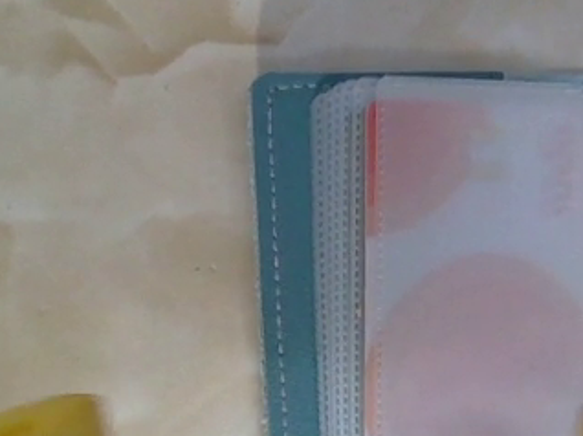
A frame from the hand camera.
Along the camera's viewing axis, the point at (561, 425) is 15.7 cm out.
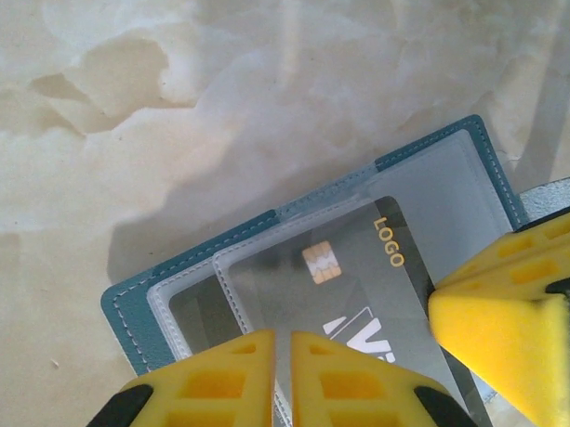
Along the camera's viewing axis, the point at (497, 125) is 16.6 cm out.
